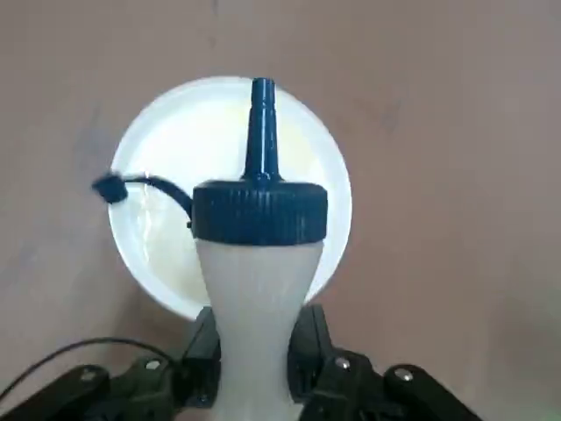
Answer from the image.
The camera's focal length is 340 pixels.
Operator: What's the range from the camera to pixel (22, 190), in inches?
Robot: The camera is 8.6 in from pixel (22, 190).
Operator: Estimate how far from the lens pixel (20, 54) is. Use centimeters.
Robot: 22.5 cm from the camera.
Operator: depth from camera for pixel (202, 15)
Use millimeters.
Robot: Roughly 273 mm from the viewpoint.
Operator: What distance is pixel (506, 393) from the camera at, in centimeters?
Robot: Its depth is about 36.4 cm.
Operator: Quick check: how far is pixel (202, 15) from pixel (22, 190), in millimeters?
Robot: They're about 188 mm apart.
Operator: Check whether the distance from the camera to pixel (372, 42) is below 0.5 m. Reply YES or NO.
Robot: YES.
